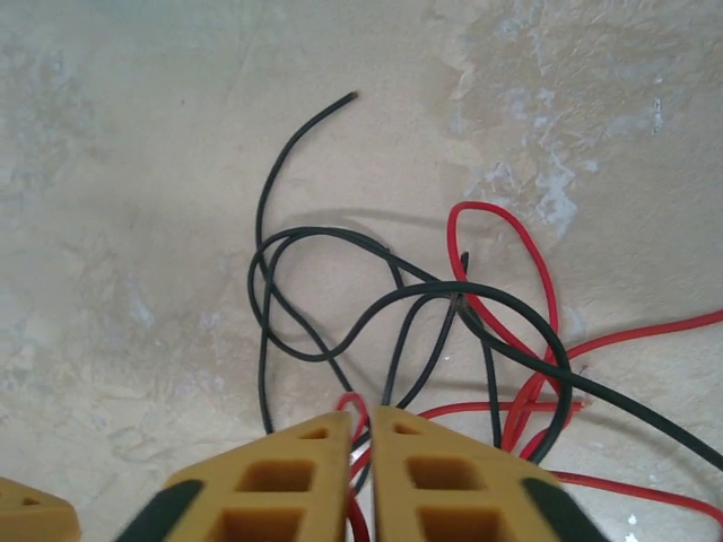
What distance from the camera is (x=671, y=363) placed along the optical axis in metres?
0.150

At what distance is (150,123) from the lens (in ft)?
0.836

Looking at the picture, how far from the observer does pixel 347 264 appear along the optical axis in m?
0.201

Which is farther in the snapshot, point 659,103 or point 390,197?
point 390,197

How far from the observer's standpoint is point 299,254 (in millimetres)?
212

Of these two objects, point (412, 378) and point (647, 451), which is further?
point (412, 378)

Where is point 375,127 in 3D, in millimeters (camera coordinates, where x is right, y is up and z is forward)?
(7, 62, 197)

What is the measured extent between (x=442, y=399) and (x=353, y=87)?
5.59 inches

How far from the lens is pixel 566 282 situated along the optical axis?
164 mm

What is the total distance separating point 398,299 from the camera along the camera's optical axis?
188mm

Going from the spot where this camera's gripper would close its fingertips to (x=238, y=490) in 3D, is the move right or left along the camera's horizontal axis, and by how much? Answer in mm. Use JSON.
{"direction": "left", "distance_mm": 18}

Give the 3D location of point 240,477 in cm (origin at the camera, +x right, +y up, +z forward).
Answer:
(-1.8, -3.1, 6.5)

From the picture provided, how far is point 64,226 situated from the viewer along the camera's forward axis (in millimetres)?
286

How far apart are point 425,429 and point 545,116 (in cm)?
13.6

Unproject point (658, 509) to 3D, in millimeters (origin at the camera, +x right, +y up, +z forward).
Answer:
(102, -82, 151)

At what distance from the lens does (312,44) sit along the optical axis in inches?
8.29

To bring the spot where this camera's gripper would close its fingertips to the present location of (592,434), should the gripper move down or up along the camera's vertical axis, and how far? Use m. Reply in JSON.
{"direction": "down", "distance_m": 0.026}

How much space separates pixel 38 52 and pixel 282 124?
0.699ft

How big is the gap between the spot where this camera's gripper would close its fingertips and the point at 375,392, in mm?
103

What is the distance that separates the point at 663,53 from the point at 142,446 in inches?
12.07

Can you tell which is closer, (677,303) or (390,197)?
(677,303)

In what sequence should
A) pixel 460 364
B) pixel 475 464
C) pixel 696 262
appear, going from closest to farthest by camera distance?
pixel 475 464
pixel 696 262
pixel 460 364

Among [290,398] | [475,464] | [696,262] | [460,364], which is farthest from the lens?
[290,398]

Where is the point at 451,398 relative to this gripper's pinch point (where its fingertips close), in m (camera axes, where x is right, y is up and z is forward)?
(0.037, -0.019, 0.087)

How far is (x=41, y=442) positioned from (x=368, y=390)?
0.244 meters

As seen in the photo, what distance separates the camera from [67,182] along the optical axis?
286 mm

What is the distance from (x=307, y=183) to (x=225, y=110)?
0.066m
